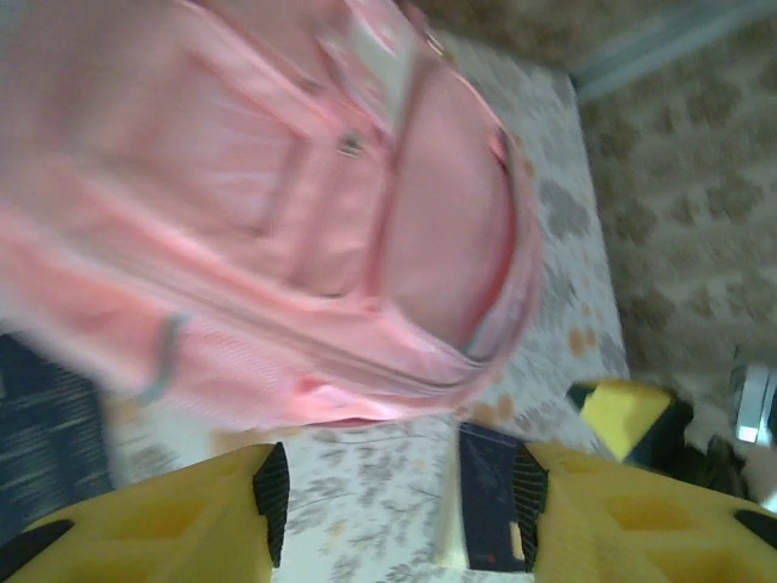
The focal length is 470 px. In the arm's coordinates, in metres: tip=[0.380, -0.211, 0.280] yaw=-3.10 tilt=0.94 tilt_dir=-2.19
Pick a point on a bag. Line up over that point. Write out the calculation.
Bag: at (304, 219)
Spot straight below the gripper: (127, 426)
Offset right in the picture ≈ 0.056 m
Offset up in the picture ≈ 0.115 m
Picture right, in the arm's axes = (cos(yaw), sin(yaw)) = (cos(-3.10), sin(-3.10)) = (-0.999, -0.042)
Picture up, in the arm's axes = (-sin(yaw), cos(yaw)) = (0.042, -0.999)
Move = offset right × picture right + offset up × picture up = 0.056 × (-0.999, -0.042) + 0.115 × (0.042, -0.999) = (-0.051, -0.117) m
New position = tip + move = (0.380, -0.211) + (-0.051, -0.117) = (0.329, -0.328) m
Distance to move = √((-0.051)² + (-0.117)²) = 0.128 m
Already lined up (within 0.02 m)? 0.128 ≥ 0.02, so no
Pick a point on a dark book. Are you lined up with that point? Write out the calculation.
Dark book: at (486, 486)
Spot straight below the gripper: (127, 426)
Offset right in the picture ≈ 0.314 m
Offset up in the picture ≈ -0.065 m
Picture right, in the arm's axes = (cos(yaw), sin(yaw)) = (cos(-3.10), sin(-3.10)) = (-0.999, -0.042)
Picture up, in the arm's axes = (-sin(yaw), cos(yaw)) = (0.042, -0.999)
Move = offset right × picture right + offset up × picture up = 0.314 × (-0.999, -0.042) + (-0.065) × (0.042, -0.999) = (-0.316, 0.052) m
New position = tip + move = (0.380, -0.211) + (-0.316, 0.052) = (0.064, -0.159) m
Distance to move = √((-0.316)² + 0.052²) = 0.320 m
Lined up (within 0.02 m)? 0.320 ≥ 0.02, so no
